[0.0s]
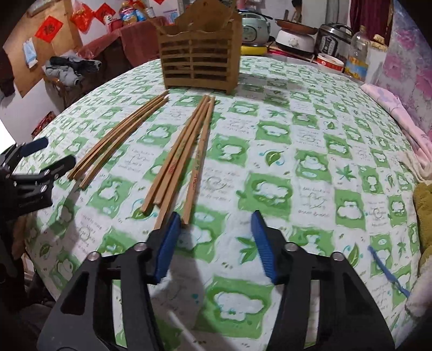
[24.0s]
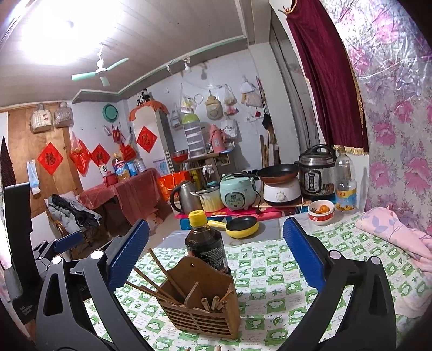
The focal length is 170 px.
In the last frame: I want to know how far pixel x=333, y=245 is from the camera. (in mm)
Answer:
Roughly 406 mm.
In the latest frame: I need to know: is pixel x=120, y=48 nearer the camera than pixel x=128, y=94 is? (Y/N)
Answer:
Y
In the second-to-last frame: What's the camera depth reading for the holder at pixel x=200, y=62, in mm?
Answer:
Close to 242 mm.
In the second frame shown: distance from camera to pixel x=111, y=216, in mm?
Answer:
2093 mm, roughly.
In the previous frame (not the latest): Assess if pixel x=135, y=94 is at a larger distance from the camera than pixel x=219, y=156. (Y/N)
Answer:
Y
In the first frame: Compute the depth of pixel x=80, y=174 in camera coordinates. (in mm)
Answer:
Close to 155 mm.
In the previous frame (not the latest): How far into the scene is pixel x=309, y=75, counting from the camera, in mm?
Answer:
Pixel x=309, y=75 sits about 385 mm away.
